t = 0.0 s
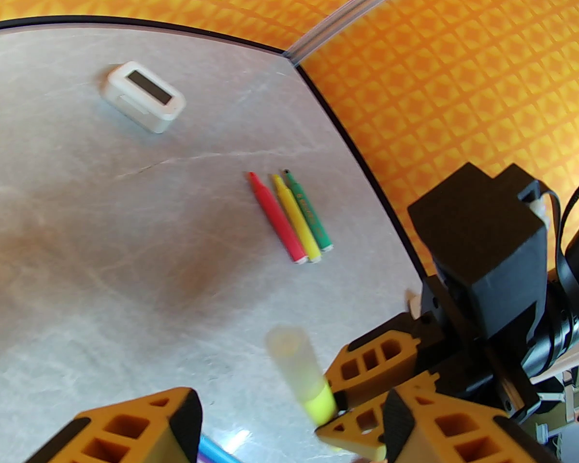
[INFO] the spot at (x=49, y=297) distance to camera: 17.1 cm
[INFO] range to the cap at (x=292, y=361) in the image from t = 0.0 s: 10.9 cm
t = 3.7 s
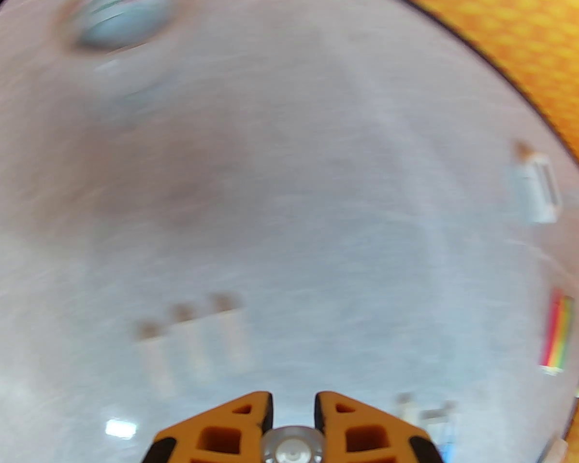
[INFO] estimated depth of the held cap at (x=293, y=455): 5.7 cm
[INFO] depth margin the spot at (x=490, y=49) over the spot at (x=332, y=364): 13.1 cm
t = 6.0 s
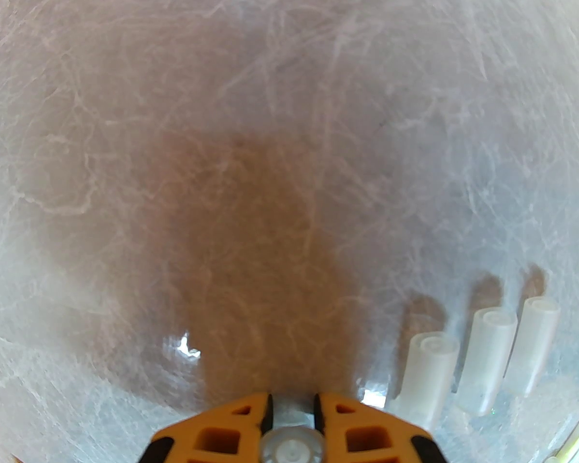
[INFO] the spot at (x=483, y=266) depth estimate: 8.6 cm
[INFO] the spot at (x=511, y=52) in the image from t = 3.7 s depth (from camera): 32.2 cm
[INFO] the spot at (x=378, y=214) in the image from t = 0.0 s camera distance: 62.8 cm
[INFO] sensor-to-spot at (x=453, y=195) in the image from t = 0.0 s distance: 9.7 cm
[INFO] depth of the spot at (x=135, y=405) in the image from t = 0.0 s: 6.8 cm
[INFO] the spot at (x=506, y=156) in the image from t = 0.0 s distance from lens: 57.3 cm
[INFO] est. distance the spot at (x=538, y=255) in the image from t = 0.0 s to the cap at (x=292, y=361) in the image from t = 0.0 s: 8.9 cm
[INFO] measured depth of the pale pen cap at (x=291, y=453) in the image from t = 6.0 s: 5.9 cm
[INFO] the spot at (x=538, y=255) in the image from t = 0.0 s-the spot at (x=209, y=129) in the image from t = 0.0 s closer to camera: the spot at (x=538, y=255) in the image from t = 0.0 s
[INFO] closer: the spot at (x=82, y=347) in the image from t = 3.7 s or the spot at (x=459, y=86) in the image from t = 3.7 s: the spot at (x=82, y=347) in the image from t = 3.7 s
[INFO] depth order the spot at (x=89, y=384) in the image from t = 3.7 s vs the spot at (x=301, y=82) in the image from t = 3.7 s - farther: the spot at (x=301, y=82) in the image from t = 3.7 s
